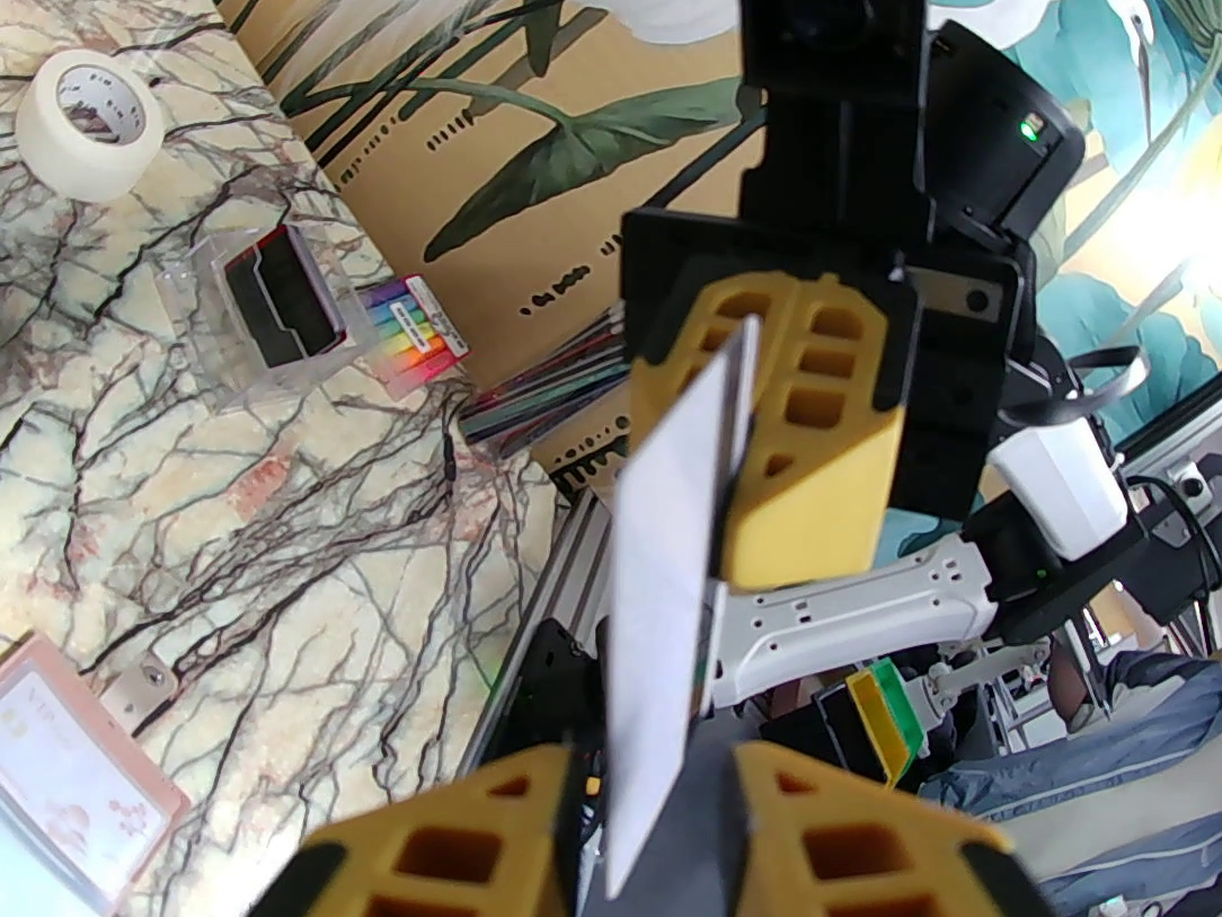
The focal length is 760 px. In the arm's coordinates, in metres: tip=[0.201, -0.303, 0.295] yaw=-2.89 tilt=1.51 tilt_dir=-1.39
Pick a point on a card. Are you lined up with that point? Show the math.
Card: at (666, 567)
Where the gripper would land if lowered vertically: (80, 890)
Error right in the picture: about -0.011 m (measured parallel to the ground, though from here the point appears right of the landing spot)
Error up in the picture: about 0.015 m
Picture right, in the arm's axes = (cos(yaw), sin(yaw)) = (cos(-2.89), sin(-2.89)) = (-0.969, -0.249)
Picture up, in the arm's axes = (-sin(yaw), cos(yaw)) = (0.249, -0.969)
Move = error right * picture right + error up * picture up = -0.011 * (-0.969, -0.249) + 0.015 * (0.249, -0.969) = (0.014, -0.012) m
New position = tip + move = (0.201, -0.303) + (0.014, -0.012) = (0.215, -0.315) m
Length of the move = sqrt(0.014^2 + (-0.012)^2) = 0.018 m
Lined up (within 0.02 m)? 0.018 < 0.02, so yes
